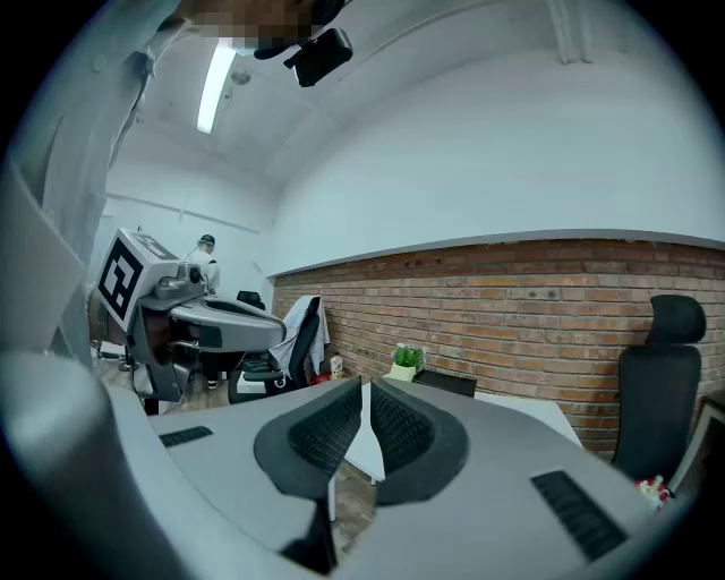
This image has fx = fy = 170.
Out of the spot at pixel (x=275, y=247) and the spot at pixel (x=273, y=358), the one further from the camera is the spot at pixel (x=275, y=247).
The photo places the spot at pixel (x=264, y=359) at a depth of 1.3 m.
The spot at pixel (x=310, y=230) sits 1.6 m from the camera.
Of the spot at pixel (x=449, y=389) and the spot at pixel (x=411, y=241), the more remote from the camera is the spot at pixel (x=411, y=241).
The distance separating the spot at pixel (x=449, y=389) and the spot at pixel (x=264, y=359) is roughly 1.4 m.
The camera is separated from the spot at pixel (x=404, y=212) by 0.9 m.
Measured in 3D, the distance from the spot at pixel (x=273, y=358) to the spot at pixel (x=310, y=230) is 1.2 m.
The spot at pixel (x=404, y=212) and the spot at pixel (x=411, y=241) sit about 0.2 m from each other.
